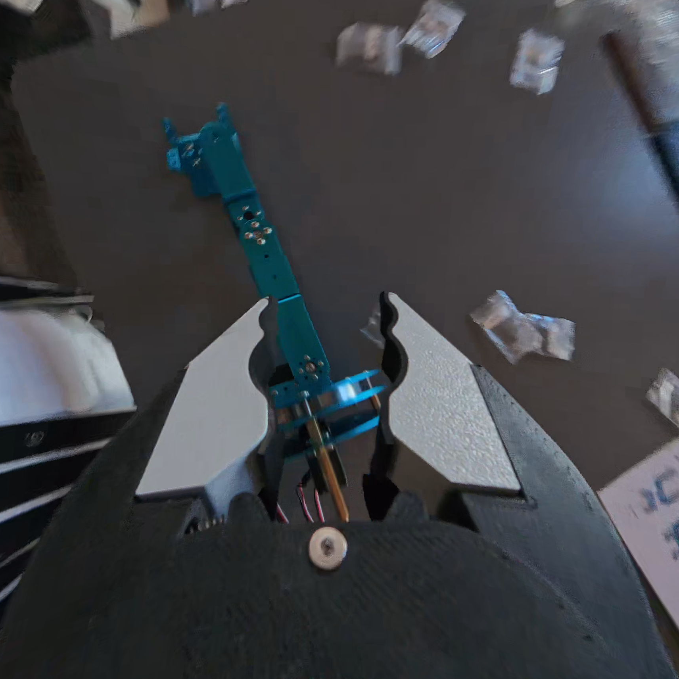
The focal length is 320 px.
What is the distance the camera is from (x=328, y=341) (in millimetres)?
299

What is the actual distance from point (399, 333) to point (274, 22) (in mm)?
375

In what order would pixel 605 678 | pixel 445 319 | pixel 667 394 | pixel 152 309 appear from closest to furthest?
pixel 605 678 < pixel 152 309 < pixel 445 319 < pixel 667 394

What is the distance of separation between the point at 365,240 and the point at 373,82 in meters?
0.161

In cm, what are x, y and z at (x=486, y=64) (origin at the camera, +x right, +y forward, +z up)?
(15.2, 32.3, 28.6)

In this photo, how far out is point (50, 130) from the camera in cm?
27.5

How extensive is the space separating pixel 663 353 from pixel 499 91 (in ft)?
1.044

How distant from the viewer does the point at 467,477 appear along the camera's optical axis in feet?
0.216

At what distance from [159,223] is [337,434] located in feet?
0.818

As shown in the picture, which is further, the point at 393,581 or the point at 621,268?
the point at 621,268

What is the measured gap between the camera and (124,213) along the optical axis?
0.923 feet

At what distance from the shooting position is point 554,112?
0.330 meters

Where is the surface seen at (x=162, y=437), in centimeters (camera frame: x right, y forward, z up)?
(-4.0, 7.3, -2.2)

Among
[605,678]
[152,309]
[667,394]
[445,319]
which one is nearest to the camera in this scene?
[605,678]

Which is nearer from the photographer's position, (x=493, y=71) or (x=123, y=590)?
(x=123, y=590)

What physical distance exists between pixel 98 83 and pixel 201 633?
0.418m

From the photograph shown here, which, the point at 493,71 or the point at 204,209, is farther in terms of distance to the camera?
the point at 493,71

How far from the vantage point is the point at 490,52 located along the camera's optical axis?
0.324 m

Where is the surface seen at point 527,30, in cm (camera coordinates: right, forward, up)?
(19.9, 32.8, 32.8)

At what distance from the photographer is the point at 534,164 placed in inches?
12.86

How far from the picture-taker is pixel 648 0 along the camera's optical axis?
13.29 inches

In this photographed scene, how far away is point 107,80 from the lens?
0.924ft

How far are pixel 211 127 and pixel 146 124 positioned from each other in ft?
0.329
